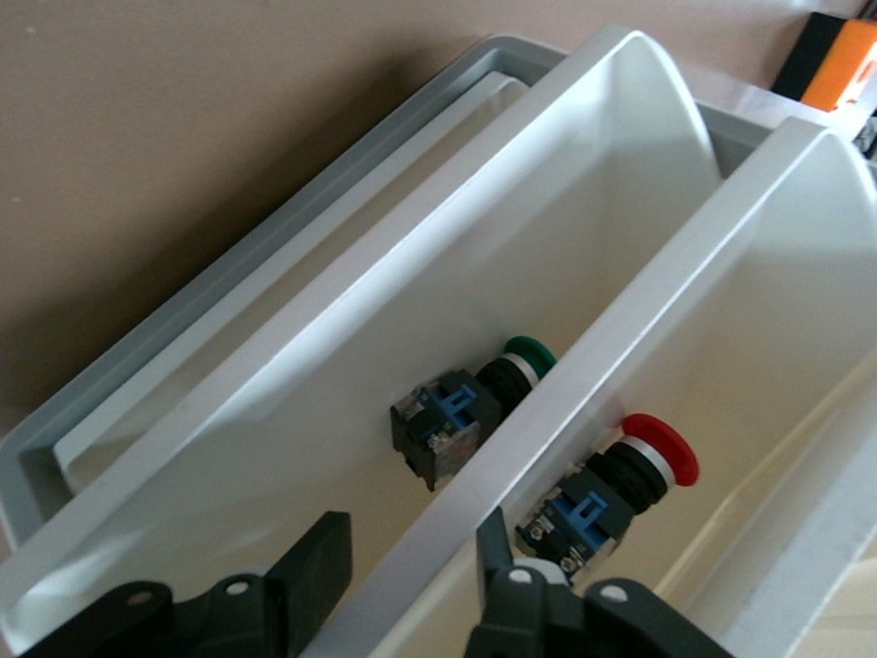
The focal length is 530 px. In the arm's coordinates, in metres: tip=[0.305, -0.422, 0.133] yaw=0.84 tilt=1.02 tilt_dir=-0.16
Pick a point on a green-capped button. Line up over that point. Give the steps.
Green-capped button: at (480, 405)
Where the gripper would land: (409, 535)
Gap right in the image ≈ 0.060 m
Gap up in the image ≈ -0.022 m, ignoring height (the point only appears above the landing spot because of the viewpoint)
Image right, in the arm's axes = (cos(yaw), sin(yaw)) = (cos(0.84), sin(0.84)) = (0.667, 0.745)
Image up, in the arm's axes = (-sin(yaw), cos(yaw)) = (-0.745, 0.667)
Move = gap right × image right + gap up × image up = 0.060 × (0.667, 0.745) + (-0.022) × (-0.745, 0.667) = (0.056, 0.030) m
Goal = tip + move = (0.305, -0.422) + (0.056, 0.030) = (0.361, -0.392) m
Length of the move = √(0.056² + 0.030²) = 0.064 m
Lined up already (within 0.02 m)? 0.064 ≥ 0.02, so no
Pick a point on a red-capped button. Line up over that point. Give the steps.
Red-capped button: at (655, 450)
Where the gripper would land: (409, 535)
Gap right in the image ≈ 0.106 m
Gap up in the image ≈ -0.039 m, ignoring height (the point only appears above the landing spot because of the viewpoint)
Image right, in the arm's axes = (cos(yaw), sin(yaw)) = (cos(0.84), sin(0.84)) = (0.667, 0.745)
Image up, in the arm's axes = (-sin(yaw), cos(yaw)) = (-0.745, 0.667)
Move = gap right × image right + gap up × image up = 0.106 × (0.667, 0.745) + (-0.039) × (-0.745, 0.667) = (0.100, 0.053) m
Goal = tip + move = (0.305, -0.422) + (0.100, 0.053) = (0.405, -0.369) m
Length of the move = √(0.100² + 0.053²) = 0.113 m
Lined up already (within 0.02 m)? 0.113 ≥ 0.02, so no
